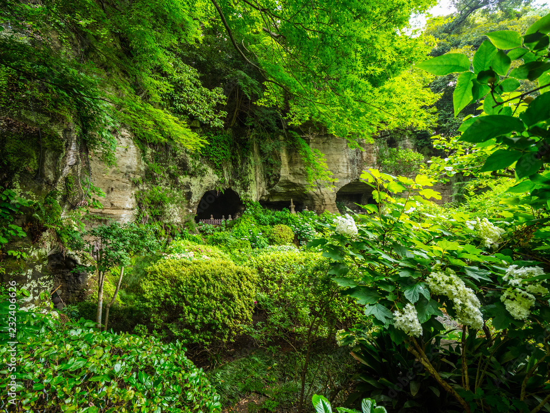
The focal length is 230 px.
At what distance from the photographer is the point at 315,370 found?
273cm

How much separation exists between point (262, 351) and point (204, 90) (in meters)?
5.95

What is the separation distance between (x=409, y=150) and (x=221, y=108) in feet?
32.0

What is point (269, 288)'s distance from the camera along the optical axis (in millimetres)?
3449

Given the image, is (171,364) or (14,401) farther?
(171,364)

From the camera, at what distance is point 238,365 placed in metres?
3.06

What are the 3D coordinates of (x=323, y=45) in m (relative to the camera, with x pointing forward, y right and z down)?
(2.71, 0.58, -1.90)

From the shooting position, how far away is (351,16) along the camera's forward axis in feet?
8.98

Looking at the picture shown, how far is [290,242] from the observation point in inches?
320

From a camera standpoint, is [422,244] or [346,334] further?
[346,334]

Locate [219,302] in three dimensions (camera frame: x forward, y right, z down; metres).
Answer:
(3.22, -0.78, 1.34)

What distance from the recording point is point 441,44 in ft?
41.8

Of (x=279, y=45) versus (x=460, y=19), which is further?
(x=460, y=19)

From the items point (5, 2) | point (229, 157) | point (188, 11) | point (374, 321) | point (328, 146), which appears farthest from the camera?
point (328, 146)

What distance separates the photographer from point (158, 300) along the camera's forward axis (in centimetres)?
319

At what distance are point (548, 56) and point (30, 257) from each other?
493cm

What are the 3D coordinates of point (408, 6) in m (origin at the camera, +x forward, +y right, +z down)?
(3.82, 2.22, -3.32)

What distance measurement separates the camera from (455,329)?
1811 millimetres

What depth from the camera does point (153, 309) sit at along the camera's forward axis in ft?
10.5

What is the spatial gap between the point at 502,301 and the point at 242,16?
421 cm

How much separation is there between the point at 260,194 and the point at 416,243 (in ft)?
29.9

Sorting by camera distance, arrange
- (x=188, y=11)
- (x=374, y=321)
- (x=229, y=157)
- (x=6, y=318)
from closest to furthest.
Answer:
1. (x=374, y=321)
2. (x=6, y=318)
3. (x=188, y=11)
4. (x=229, y=157)

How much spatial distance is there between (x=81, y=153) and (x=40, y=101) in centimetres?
97
